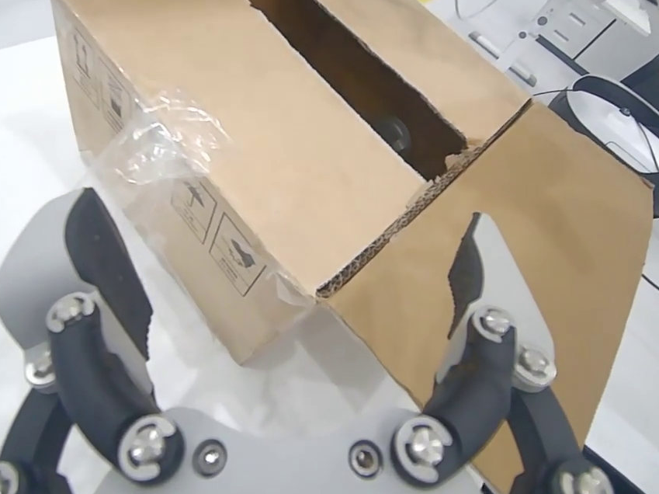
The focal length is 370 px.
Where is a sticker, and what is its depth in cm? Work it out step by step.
Location: (234, 252)
Endpoints: (215, 233), (255, 280)
Span in the image = sqrt((255 - 215)^2 + (280 - 233)^2) = 62 px
Actual span ≈ 3.2 cm
Distance = focal length * actual span / span in the image = 370 * 3.2 / 62 = 19.1 cm
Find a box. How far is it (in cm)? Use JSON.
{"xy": [223, 19], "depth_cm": 23.6}
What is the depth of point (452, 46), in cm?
32.7
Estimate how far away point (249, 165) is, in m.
0.18
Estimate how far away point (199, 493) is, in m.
0.05
